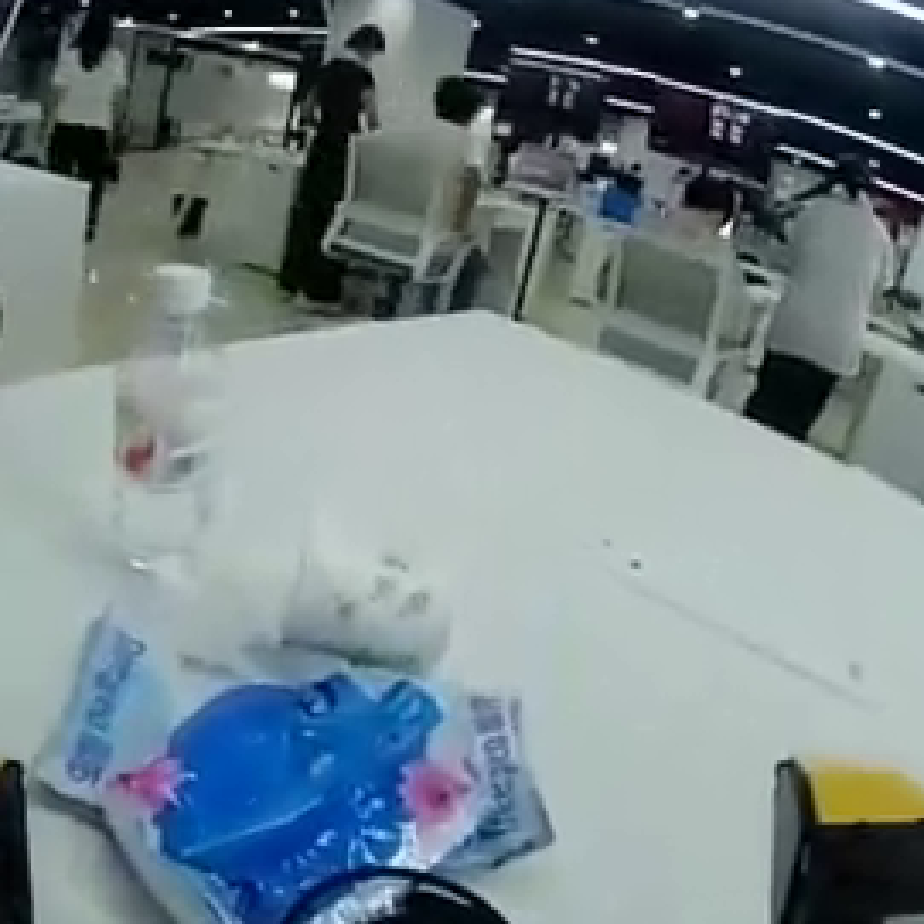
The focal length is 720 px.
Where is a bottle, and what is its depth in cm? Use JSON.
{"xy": [165, 472], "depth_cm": 37.8}
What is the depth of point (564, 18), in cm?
522.0
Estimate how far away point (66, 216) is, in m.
1.848
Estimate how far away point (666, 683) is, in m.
0.414
